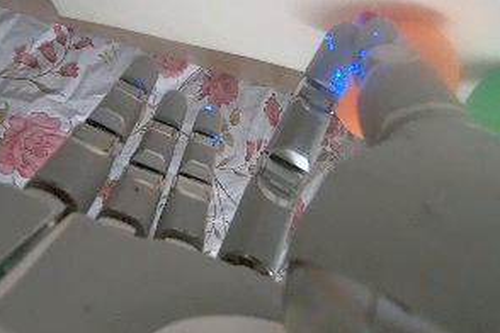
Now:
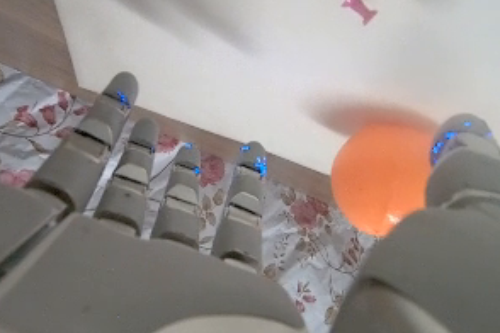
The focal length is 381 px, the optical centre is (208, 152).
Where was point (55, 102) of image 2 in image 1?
[52, 38]
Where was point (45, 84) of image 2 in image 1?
[38, 19]
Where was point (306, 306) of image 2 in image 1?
hidden
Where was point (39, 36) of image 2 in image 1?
out of view
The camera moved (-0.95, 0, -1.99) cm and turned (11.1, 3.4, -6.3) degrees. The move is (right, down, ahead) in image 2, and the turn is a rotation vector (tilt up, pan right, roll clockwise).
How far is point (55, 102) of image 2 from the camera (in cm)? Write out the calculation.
Match in image 1: (52, 38)
Lens distortion: small, but non-square pixels can throw off triangulation
Depth ~ 48.4 cm
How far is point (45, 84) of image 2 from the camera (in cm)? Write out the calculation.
Match in image 1: (38, 19)
Lens distortion: small, but non-square pixels can throw off triangulation
Depth ~ 47.8 cm
